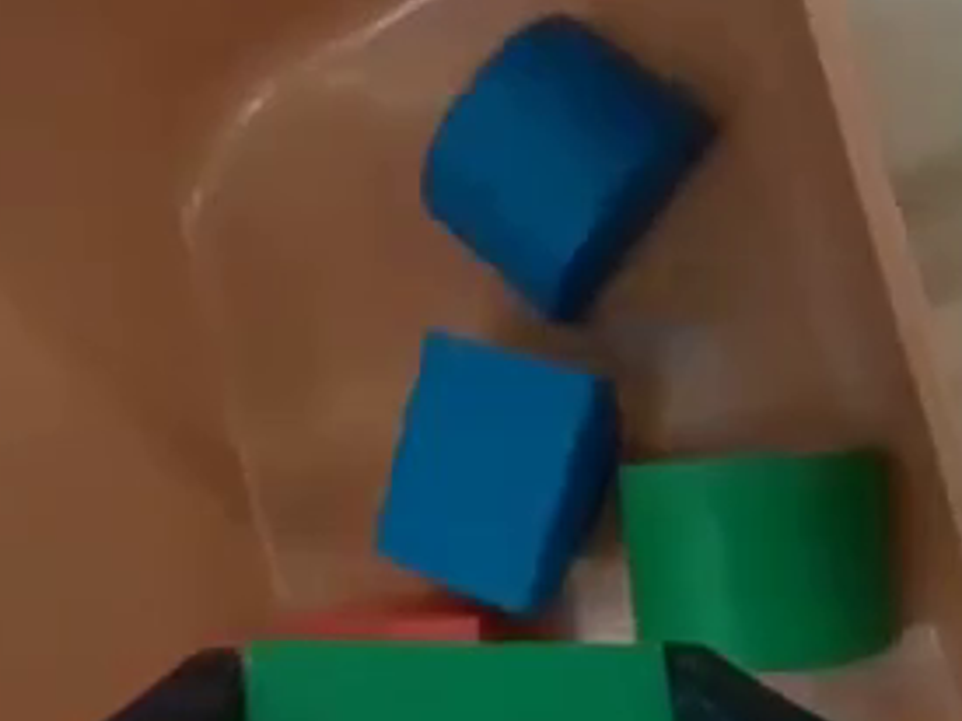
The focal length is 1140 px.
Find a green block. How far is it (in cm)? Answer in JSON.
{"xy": [757, 554], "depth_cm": 15.6}
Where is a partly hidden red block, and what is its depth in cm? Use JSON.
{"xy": [386, 614], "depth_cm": 20.8}
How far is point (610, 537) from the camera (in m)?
0.189
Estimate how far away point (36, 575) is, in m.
0.184
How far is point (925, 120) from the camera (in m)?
0.158
